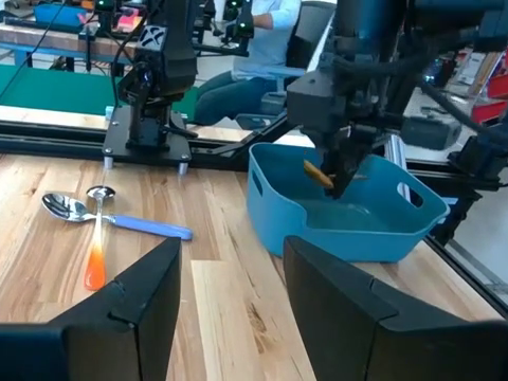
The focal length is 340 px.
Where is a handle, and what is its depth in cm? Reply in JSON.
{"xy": [137, 223], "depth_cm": 37.8}
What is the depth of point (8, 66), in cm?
134.2
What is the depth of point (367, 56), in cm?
28.7
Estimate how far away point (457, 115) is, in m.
0.28
